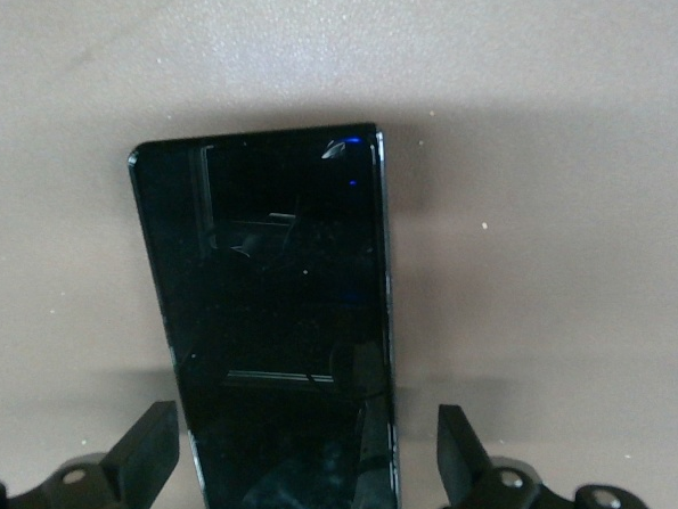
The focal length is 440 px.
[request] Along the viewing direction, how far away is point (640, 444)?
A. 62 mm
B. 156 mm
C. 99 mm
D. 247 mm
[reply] B
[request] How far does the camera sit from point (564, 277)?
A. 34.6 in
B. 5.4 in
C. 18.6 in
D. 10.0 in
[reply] B
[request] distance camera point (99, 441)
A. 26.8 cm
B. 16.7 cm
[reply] B
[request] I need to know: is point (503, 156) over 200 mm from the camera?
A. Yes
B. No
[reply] B
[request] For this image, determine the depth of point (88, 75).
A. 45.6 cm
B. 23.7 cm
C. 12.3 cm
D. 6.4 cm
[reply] C
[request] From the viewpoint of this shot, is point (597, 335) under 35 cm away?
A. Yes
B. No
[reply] A
